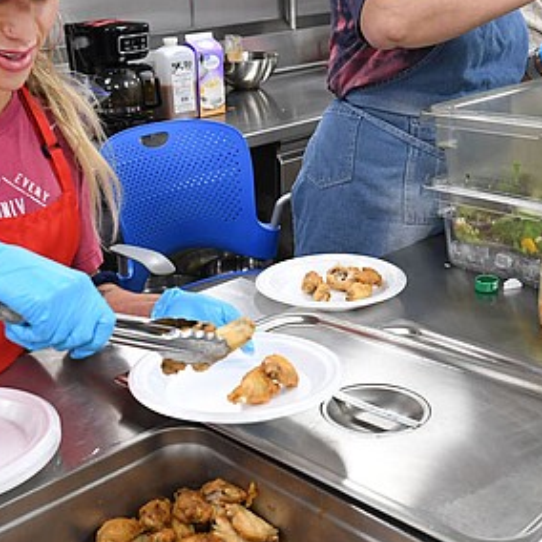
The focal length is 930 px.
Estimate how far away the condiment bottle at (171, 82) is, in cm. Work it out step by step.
Edge pixels: (165, 38), (189, 119)
Actual size ≈ 31.3 cm
Size in the image = √((189 - 165)² + (119 - 38)²) = 84 px
Depth = focal length · actual size / size in the image = 930 · 31.3 / 84 = 346.5 cm
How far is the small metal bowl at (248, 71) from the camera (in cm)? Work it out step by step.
Edge pixels: (225, 69), (275, 69)
Actual size ≈ 21.4 cm
Size in the image = 275 - 225 = 50 px
Depth = focal length · actual size / size in the image = 930 · 21.4 / 50 = 398.0 cm
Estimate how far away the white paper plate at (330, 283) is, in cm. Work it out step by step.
Edge pixels: (254, 283), (407, 282)
Actual size ≈ 28.5 cm
Size in the image = √((407 - 254)² + (283 - 282)²) = 153 px
Depth = focal length · actual size / size in the image = 930 · 28.5 / 153 = 173.2 cm
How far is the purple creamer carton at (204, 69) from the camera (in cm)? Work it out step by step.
Edge pixels: (201, 32), (218, 117)
Actual size ≈ 33.4 cm
Size in the image = √((218 - 201)² + (117 - 32)²) = 87 px
Depth = focal length · actual size / size in the image = 930 · 33.4 / 87 = 357.0 cm
